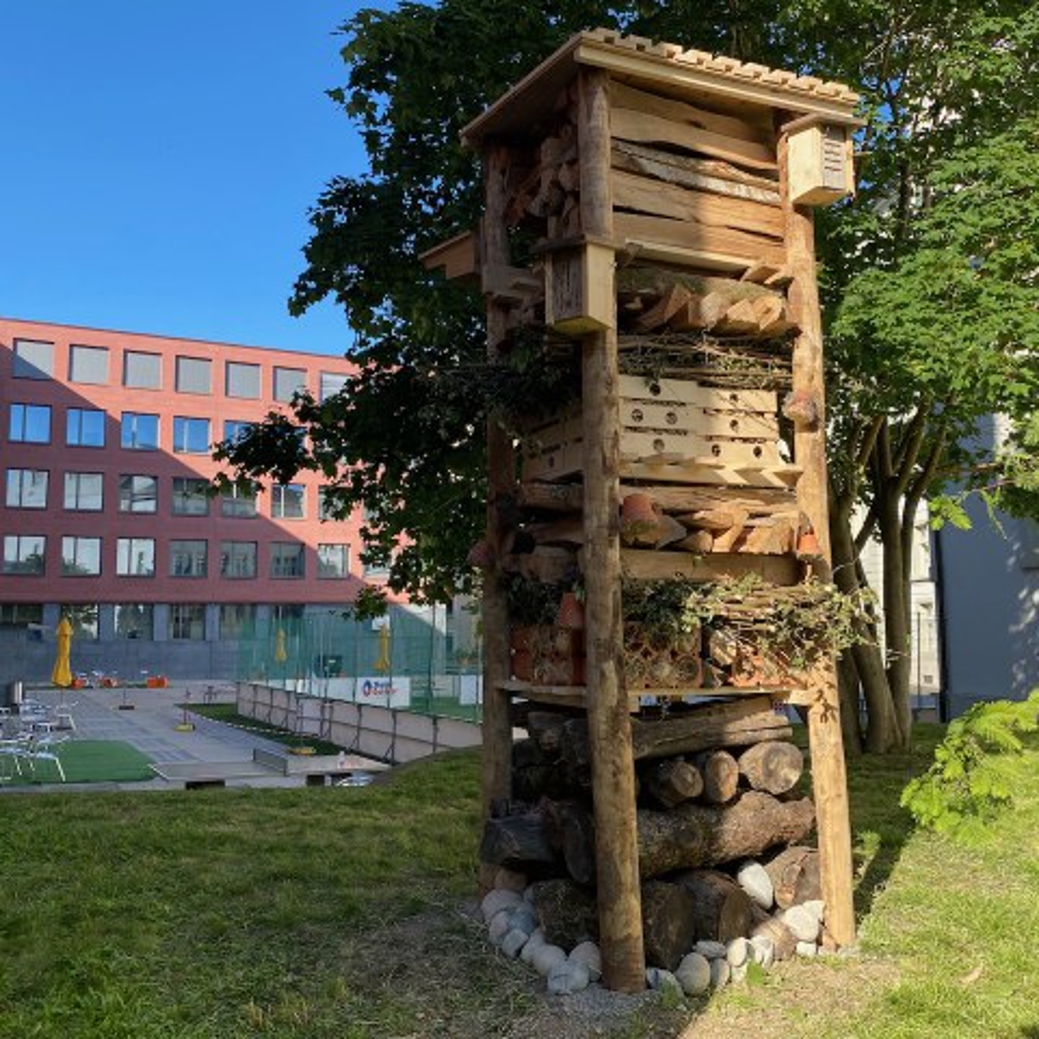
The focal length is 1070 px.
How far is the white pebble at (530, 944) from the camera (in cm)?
602.5
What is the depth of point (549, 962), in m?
5.844
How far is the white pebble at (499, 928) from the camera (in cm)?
632.4
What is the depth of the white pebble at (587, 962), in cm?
577.5
